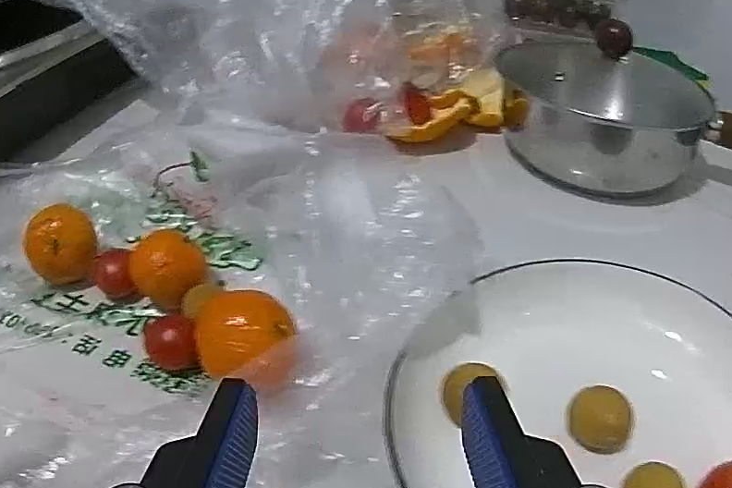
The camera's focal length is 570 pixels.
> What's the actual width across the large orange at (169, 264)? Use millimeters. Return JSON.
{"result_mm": 37}
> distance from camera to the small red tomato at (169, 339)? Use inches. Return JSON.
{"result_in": 9.6}
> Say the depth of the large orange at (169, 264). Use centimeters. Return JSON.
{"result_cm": 26.9}
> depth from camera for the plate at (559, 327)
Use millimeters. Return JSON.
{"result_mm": 257}
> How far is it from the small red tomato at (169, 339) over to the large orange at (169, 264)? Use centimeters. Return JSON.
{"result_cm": 4.2}
